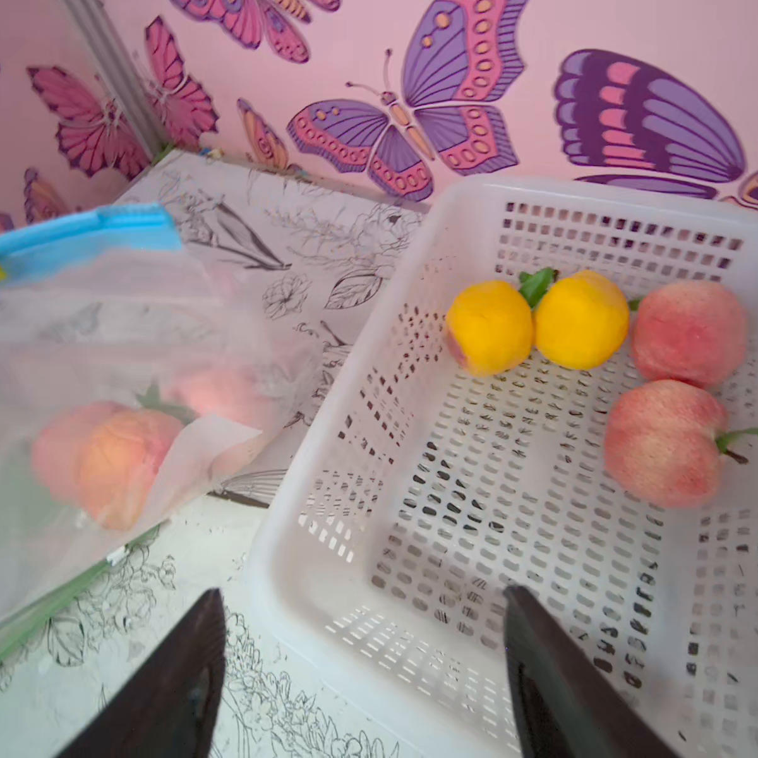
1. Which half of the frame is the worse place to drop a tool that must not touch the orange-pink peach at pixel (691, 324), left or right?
right
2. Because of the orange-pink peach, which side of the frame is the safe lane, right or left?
left
